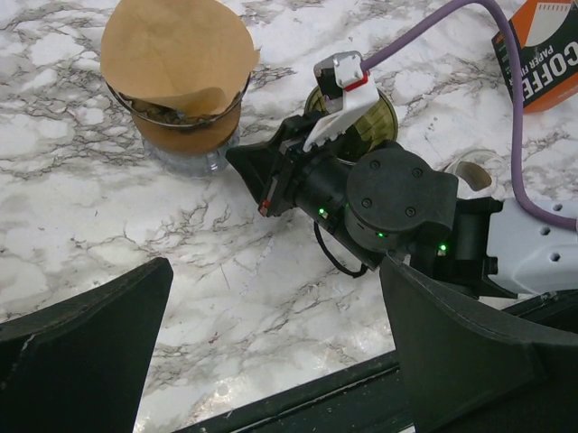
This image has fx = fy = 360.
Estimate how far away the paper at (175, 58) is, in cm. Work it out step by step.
Physical span ≈ 10.9 cm
Edges: (101, 58), (257, 58)
Span in pixels = 257 - 101 = 156 px
Depth = focal length · physical span / span in pixels = 360 · 10.9 / 156 = 25.2 cm
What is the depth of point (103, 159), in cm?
40.2
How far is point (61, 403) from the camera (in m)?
0.078
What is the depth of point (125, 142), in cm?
41.1
